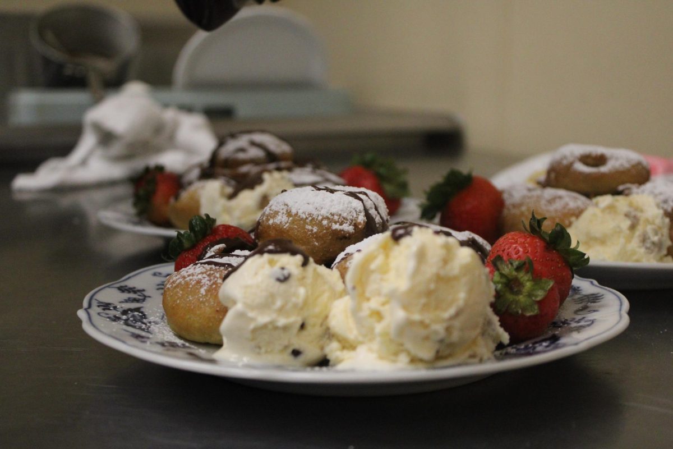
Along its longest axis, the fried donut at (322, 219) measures 6.4 cm.
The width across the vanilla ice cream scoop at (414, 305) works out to 6.5 cm.
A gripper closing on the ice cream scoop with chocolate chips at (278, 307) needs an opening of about 4.9 cm.
